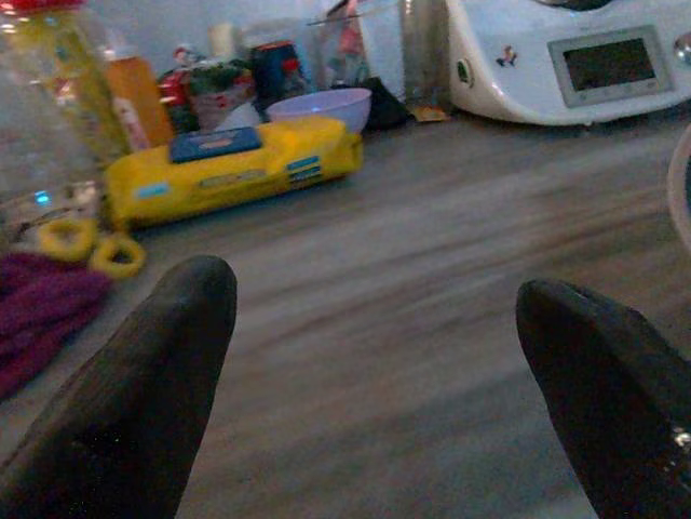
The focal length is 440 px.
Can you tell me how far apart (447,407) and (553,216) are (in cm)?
20.4

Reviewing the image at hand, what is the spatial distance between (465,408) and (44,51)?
0.653 m

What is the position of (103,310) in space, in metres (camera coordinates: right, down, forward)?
(-0.171, 0.036, 0.303)

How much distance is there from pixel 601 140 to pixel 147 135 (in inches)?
19.84

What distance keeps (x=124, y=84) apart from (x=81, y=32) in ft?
0.470

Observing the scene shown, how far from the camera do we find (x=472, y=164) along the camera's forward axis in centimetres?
45.1

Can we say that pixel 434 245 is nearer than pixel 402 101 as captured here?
Yes

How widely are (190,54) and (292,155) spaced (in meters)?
0.263

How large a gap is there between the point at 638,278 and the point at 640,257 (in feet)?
0.080

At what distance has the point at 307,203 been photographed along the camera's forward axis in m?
0.418

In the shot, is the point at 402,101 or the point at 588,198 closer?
the point at 588,198

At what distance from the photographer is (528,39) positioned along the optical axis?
47.7 centimetres

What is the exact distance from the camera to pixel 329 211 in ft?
1.302

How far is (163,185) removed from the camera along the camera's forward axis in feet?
1.270

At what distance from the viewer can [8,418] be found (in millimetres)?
226

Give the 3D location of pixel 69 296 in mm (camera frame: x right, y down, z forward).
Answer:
(-181, 25, 282)

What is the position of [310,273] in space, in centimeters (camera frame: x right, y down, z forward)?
(-2.8, 1.0, 31.0)

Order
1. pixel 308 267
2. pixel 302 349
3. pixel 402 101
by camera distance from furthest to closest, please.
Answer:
pixel 402 101
pixel 308 267
pixel 302 349

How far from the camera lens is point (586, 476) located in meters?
0.075

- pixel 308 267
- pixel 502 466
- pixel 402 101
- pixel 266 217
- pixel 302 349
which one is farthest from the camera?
pixel 402 101

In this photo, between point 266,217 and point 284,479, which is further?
point 266,217

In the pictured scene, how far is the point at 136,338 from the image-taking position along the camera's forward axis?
69 mm

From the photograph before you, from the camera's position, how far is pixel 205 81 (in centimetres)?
54.2
